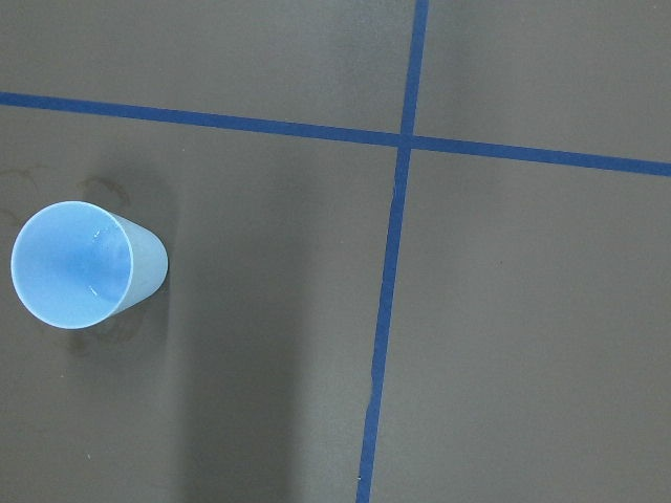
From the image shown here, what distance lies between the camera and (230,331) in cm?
37.2

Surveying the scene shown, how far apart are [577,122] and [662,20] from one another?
0.333 ft

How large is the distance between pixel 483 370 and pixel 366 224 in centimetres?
14.2

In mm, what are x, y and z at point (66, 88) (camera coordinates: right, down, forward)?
(-211, -127, 378)

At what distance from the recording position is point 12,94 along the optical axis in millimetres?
380

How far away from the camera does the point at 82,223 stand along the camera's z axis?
33.4 cm

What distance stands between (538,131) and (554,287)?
0.12 meters

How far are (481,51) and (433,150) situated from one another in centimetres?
8.4

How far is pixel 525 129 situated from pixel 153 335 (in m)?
0.33

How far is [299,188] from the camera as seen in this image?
371 millimetres

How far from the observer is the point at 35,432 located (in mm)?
375

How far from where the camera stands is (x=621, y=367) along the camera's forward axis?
36.3 cm

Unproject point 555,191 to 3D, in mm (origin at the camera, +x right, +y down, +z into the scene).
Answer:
(166, -44, 366)

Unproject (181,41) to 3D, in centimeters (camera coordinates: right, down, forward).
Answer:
(-12.0, -16.2, 37.6)

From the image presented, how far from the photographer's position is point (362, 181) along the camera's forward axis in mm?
370

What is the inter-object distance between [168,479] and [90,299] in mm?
151

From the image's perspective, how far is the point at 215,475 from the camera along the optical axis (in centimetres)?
37.1

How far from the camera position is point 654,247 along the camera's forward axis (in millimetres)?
364
